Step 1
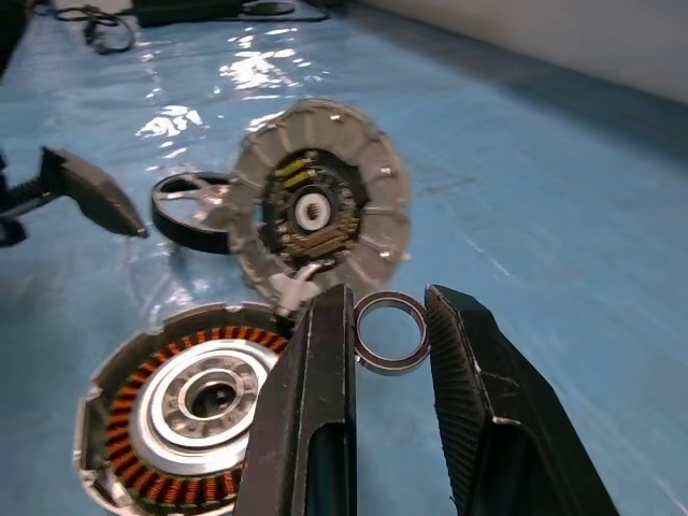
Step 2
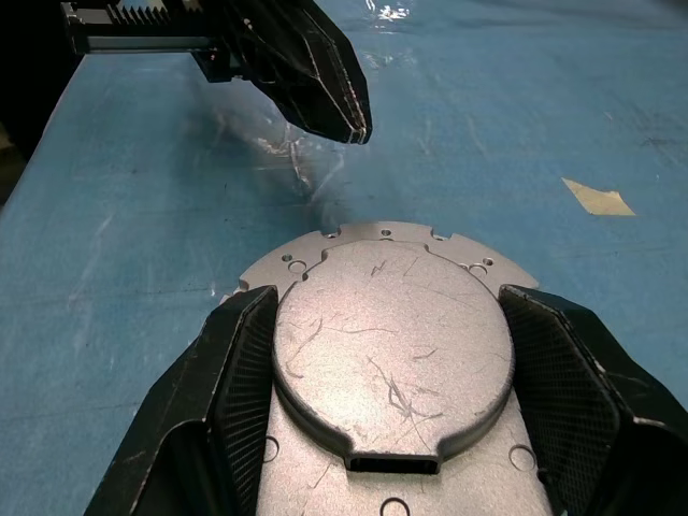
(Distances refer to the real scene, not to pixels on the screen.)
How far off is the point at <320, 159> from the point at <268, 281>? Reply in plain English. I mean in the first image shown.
Measured in 3D, the distance from the point at <268, 281> to the point at <320, 159> is 6.0cm.
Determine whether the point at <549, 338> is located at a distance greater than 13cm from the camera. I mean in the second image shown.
No
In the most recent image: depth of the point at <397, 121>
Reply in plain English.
The camera is separated from the point at <397, 121> by 25.5cm.
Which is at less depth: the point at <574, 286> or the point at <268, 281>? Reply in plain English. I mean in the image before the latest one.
From the camera's viewpoint, the closer of the point at <574, 286> and the point at <268, 281> is the point at <268, 281>.
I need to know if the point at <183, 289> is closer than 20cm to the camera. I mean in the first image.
No
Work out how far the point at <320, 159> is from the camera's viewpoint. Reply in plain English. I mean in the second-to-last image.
The camera's distance to the point at <320, 159> comes out to 18.3cm.
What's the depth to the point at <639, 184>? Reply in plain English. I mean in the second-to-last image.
The depth of the point at <639, 184> is 36.8cm.
